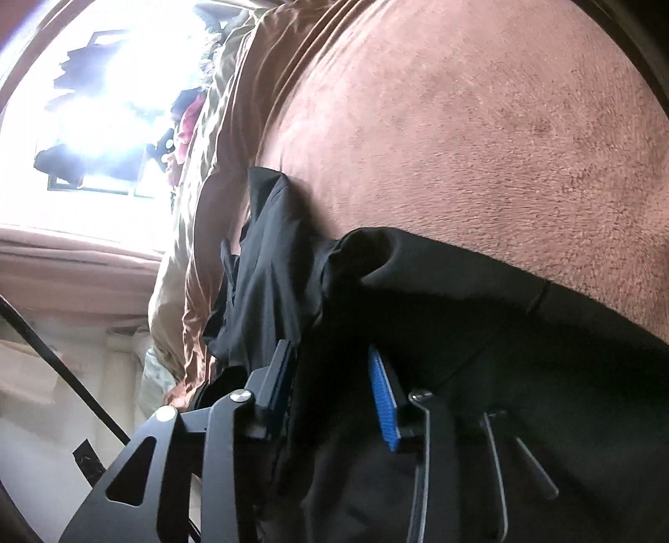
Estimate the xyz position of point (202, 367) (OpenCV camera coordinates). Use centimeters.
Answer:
(-40.7, 25.8, 73.6)

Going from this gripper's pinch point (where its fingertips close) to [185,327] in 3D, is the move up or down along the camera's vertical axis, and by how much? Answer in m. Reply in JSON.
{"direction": "down", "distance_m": 0.100}

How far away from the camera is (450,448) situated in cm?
5.3

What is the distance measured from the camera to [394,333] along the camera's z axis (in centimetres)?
11.0

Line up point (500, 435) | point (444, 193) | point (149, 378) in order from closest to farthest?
point (500, 435) → point (444, 193) → point (149, 378)

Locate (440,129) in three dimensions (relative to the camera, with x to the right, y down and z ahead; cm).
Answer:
(5.4, -7.8, 10.9)

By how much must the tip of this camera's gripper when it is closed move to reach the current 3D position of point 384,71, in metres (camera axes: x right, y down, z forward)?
(0.038, -0.196, 0.020)

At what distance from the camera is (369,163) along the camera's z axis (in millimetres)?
159

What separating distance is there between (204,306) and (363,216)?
2.033 feet

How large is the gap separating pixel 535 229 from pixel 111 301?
1.882 m

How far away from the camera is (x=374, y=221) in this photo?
15.0cm

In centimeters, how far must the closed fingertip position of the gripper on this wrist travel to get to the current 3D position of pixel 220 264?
52.9

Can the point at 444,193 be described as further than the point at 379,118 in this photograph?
No

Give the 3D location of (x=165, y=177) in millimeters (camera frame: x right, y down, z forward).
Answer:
(-1115, -717, 1421)

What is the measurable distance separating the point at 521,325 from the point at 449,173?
0.073m

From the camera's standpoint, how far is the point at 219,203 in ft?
1.698

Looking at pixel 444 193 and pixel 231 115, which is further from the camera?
pixel 231 115

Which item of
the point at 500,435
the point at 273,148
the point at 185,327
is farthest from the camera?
the point at 185,327

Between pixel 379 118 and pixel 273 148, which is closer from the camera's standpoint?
pixel 379 118

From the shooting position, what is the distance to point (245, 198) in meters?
0.467

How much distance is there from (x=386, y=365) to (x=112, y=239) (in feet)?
5.757

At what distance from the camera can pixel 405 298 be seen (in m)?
0.104

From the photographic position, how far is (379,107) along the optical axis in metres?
0.153

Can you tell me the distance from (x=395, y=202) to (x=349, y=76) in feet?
0.532

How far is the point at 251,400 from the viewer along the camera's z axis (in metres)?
0.075

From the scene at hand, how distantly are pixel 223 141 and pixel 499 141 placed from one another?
1.725 ft

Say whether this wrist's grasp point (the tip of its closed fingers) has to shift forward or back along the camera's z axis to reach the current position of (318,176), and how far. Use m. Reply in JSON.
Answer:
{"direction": "forward", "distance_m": 0.088}
